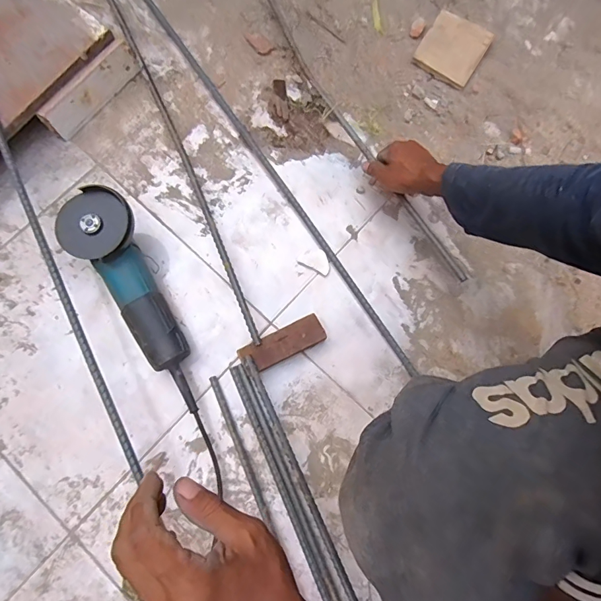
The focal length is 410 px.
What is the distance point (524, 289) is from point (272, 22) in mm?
646

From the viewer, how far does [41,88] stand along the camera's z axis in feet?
2.116

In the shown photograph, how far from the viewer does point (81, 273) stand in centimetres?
66.1

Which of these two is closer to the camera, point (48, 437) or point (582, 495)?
point (582, 495)

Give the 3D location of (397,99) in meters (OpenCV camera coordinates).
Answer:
(0.171, -0.354, 0.731)

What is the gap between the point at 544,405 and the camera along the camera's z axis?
30.2 centimetres

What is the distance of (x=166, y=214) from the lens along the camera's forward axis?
68.4 cm

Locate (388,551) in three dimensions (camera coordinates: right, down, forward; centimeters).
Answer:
(5.1, 14.6, 24.2)

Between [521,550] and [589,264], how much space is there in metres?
0.287

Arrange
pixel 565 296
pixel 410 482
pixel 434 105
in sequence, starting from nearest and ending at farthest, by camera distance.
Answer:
1. pixel 410 482
2. pixel 565 296
3. pixel 434 105

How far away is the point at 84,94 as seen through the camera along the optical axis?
684mm

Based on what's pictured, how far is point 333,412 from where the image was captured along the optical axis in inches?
24.35

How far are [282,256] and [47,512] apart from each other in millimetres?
502

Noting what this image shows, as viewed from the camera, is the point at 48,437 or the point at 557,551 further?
the point at 48,437

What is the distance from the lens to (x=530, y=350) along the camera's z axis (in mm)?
641

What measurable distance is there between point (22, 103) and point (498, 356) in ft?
2.727

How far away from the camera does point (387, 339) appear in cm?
63.6

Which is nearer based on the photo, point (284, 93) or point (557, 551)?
point (557, 551)

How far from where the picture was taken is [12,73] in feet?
2.126

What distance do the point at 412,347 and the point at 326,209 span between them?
263 mm

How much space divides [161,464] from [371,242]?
46.6 cm

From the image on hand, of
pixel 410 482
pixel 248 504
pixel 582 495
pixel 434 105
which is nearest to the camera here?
pixel 410 482

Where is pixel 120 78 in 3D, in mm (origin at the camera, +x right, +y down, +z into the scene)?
(-313, -386, 721)
